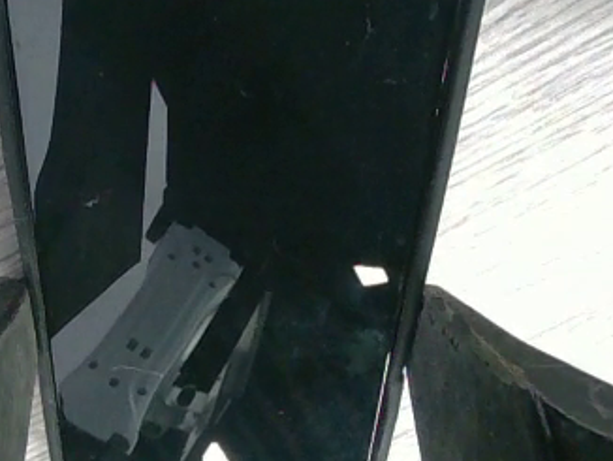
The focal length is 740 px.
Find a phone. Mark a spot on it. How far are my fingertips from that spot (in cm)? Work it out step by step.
Where the fingertips would meet: at (225, 296), depth ≈ 14.9 cm
Phone: at (234, 23), depth ≈ 11.4 cm
Ahead = object depth - fingertip depth = 11.4 - 14.9 = -3.5 cm
Right of the fingertips ≈ 0.2 cm
Down from the fingertips ≈ -4.6 cm
Total distance = sqrt(ahead^2 + right^2 + down^2) = sqrt((-3.5)^2 + 0.2^2 + (-4.6)^2) = 5.8 cm
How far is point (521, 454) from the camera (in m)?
0.088
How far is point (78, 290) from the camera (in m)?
0.139
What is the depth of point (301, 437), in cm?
15.7
